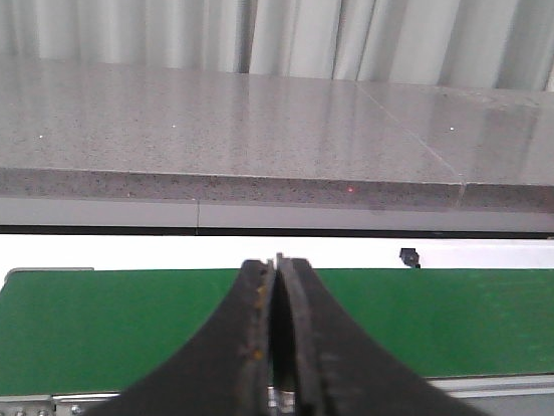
how far away is the surface at (117, 221) from the camera in this shot
(in inches) Answer: 27 in
How far away from the viewer does the belt at pixel (103, 326) sit? (in inches) Answer: 17 in
So how much further back is the surface at (475, 141) than the surface at (196, 314), then? (in inches) Answer: 17 in
What's the spatial distance between the belt at pixel (103, 326) and the surface at (196, 314)? (in inches) Answer: 3 in
Not the pixel distance, the real one: how far is the surface at (475, 141) from the surface at (2, 202)? (in inches) Answer: 30 in
